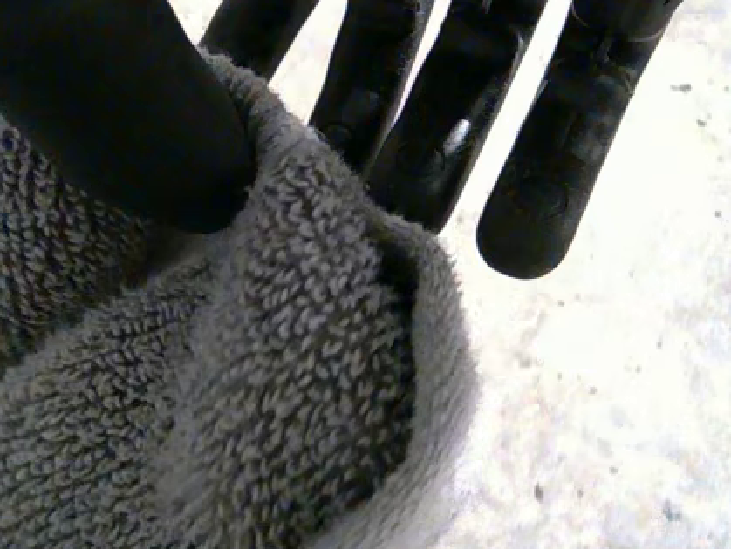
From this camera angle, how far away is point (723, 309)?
667 mm

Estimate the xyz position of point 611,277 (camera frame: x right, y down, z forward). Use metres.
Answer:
(0.231, 0.003, 0.670)

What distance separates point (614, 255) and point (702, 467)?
20.2 centimetres

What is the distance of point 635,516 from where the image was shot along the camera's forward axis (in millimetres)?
580

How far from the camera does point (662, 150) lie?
73.6 cm

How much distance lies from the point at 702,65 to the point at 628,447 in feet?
1.476

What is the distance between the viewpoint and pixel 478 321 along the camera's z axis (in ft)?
2.095

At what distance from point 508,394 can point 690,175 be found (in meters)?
0.314

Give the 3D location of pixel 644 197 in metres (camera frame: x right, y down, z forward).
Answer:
(0.278, -0.077, 0.711)

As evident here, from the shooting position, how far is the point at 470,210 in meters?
0.688

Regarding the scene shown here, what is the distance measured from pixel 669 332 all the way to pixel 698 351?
0.030m

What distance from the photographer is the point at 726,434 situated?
0.618m

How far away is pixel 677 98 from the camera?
0.767 metres

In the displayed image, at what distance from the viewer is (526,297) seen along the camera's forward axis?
652 mm

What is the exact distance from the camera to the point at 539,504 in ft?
1.882

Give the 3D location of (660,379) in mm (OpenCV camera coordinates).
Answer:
(260, 93, 633)
